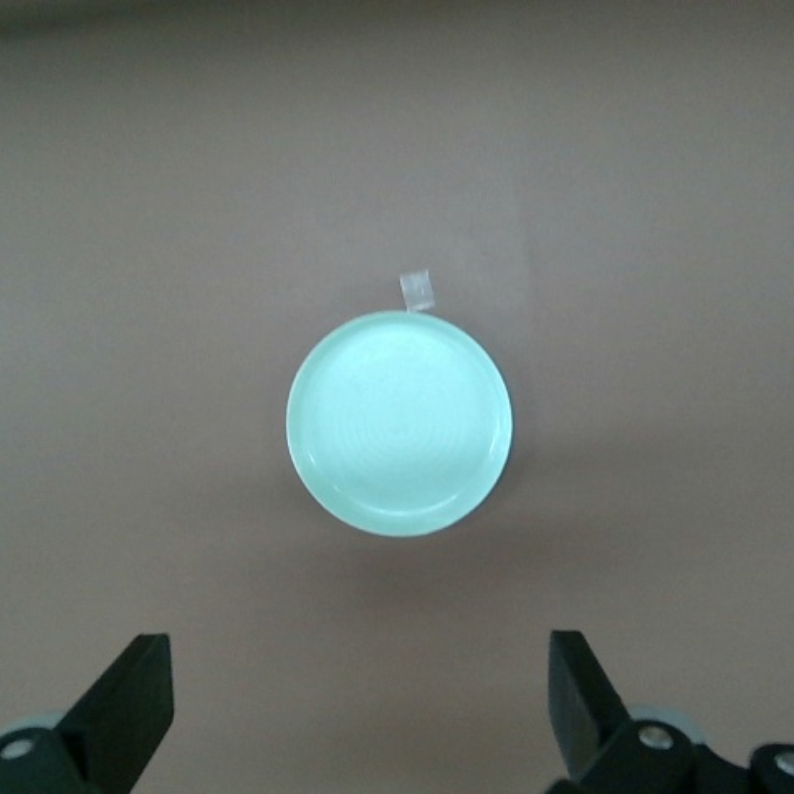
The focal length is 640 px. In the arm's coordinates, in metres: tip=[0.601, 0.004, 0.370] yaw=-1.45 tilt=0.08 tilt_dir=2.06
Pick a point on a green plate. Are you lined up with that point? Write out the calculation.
Green plate: at (401, 414)
Where the gripper would land: (422, 426)
Offset right in the image ~ -0.018 m
Offset up in the image ~ 0.010 m
Image right, in the arm's axes = (cos(yaw), sin(yaw)) = (cos(-1.45), sin(-1.45)) = (0.121, -0.993)
Image up, in the arm's axes = (-sin(yaw), cos(yaw)) = (0.993, 0.121)
Move = offset right * image right + offset up * image up = -0.018 * (0.121, -0.993) + 0.010 * (0.993, 0.121) = (0.008, 0.019) m
Target = tip + move = (0.601, 0.004) + (0.008, 0.019) = (0.609, 0.023) m
Length of the move = sqrt(0.008**2 + 0.019**2) = 0.021 m
Lined up (within 0.02 m)? 0.021 >= 0.02, so no
